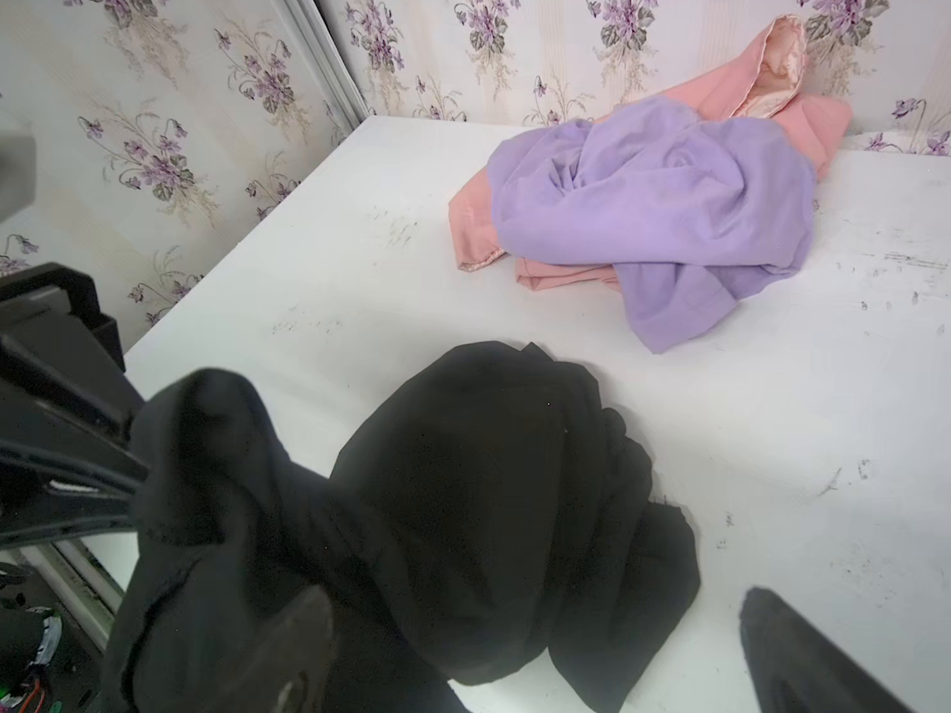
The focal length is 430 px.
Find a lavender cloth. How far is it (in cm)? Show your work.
Pixel: (658, 192)
Opposite edges: (531, 258), (814, 182)
Size in pixels = sqrt((814 - 531)^2 + (258 - 182)^2) = 293 px
Actual size: about 26.1 cm
Depth = focal length * actual size / size in pixels = 430 * 26.1 / 293 = 38.3 cm
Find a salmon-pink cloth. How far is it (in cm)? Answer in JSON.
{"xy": [752, 88], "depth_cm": 44.3}
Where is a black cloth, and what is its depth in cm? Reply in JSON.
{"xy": [495, 458], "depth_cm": 28.5}
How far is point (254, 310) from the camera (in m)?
0.57
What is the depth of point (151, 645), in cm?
13.2
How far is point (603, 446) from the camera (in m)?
0.31
